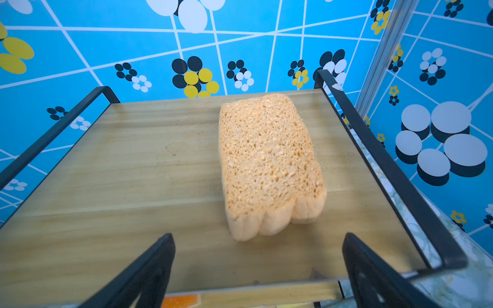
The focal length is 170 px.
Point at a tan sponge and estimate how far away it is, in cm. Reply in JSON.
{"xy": [274, 190], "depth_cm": 10.5}
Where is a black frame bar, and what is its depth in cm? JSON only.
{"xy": [452, 256], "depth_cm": 8.4}
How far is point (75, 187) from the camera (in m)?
0.148
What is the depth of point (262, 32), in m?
0.410
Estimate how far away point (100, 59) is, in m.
0.344
